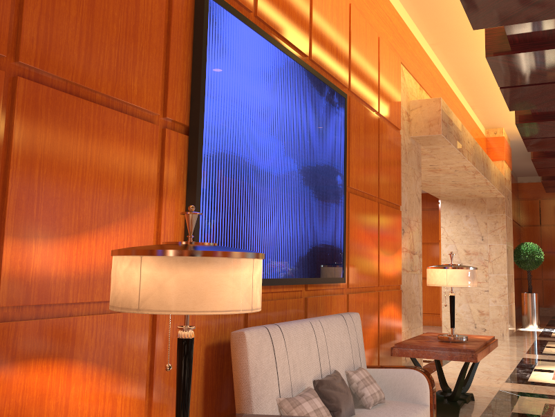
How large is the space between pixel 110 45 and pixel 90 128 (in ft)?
1.19

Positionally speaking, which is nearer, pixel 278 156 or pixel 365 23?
pixel 278 156

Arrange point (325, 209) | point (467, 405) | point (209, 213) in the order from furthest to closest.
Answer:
point (467, 405) > point (325, 209) > point (209, 213)

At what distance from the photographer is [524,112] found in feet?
27.2

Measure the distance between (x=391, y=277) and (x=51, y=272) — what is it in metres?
4.18

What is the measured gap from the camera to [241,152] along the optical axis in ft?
10.7

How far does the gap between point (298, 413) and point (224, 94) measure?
1608 millimetres

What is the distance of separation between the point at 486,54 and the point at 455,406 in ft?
10.7

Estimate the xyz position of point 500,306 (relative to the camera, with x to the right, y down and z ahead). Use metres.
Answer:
(4.40, 1.93, 12.02)

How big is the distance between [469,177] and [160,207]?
25.7 ft

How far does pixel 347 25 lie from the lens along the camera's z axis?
4.96 m

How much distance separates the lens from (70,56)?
2.25m

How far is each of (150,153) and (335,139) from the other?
82.6 inches

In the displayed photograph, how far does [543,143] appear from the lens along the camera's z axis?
955cm

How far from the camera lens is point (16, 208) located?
6.68 feet

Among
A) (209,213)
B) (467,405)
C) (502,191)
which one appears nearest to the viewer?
(209,213)

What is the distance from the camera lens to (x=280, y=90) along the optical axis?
3.69 meters

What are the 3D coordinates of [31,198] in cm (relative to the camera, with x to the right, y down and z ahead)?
(-82, -3, 209)

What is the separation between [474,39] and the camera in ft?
25.2

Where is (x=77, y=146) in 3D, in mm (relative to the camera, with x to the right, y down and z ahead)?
(-735, -227, 2280)

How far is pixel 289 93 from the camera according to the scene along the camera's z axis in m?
3.80

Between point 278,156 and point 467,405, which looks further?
point 467,405
